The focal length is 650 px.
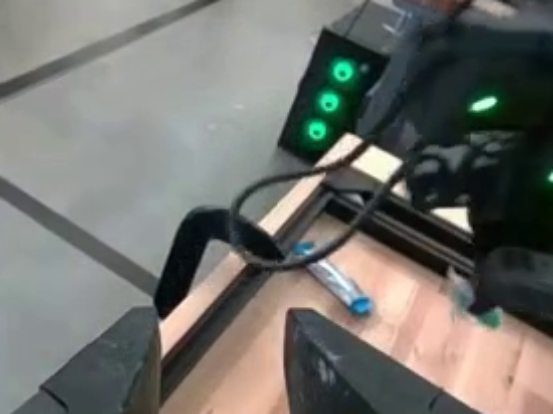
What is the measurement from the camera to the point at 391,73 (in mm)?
1711

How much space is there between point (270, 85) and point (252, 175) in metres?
0.748

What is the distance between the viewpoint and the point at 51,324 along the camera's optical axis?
1.564m

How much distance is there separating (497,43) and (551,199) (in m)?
0.115

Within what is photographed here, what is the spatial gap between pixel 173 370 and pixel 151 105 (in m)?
2.145

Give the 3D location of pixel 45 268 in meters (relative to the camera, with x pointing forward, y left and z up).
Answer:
(1.701, 0.630, -0.167)

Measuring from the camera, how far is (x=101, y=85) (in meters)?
2.542

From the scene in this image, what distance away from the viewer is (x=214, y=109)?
2.648m

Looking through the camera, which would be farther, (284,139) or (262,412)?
(284,139)

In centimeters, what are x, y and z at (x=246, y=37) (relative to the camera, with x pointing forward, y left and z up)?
(328.7, 16.1, 84.4)

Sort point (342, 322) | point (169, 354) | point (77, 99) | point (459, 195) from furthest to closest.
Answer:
point (77, 99) → point (342, 322) → point (169, 354) → point (459, 195)

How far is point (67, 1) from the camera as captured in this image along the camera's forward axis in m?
3.029

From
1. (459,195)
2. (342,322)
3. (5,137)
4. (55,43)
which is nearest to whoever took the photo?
(459,195)

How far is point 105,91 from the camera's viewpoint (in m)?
2.509

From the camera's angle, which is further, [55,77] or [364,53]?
[55,77]

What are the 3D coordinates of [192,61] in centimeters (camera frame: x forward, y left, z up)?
(292.2, 38.5, 65.3)

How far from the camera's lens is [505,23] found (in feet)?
1.233

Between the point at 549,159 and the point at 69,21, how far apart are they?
2813 millimetres

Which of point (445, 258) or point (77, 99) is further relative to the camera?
point (77, 99)

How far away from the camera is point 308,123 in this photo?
2426mm

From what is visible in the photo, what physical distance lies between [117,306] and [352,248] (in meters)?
1.124

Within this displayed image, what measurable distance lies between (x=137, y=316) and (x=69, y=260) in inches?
69.11

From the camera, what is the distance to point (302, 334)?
0.310 ft
